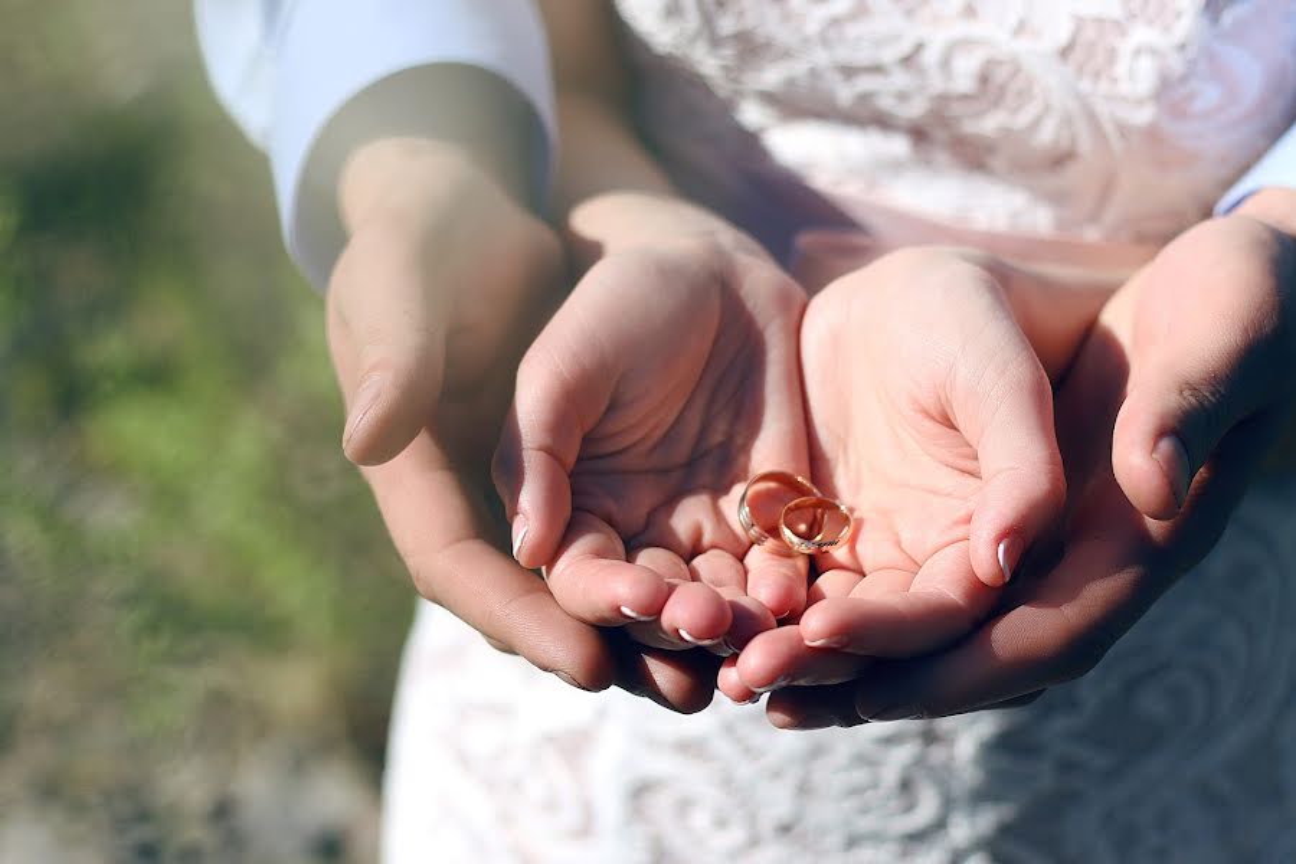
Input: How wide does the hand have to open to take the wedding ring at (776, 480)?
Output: Something like 0.8 inches.
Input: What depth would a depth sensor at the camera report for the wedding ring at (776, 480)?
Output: It's 20.0 inches away.
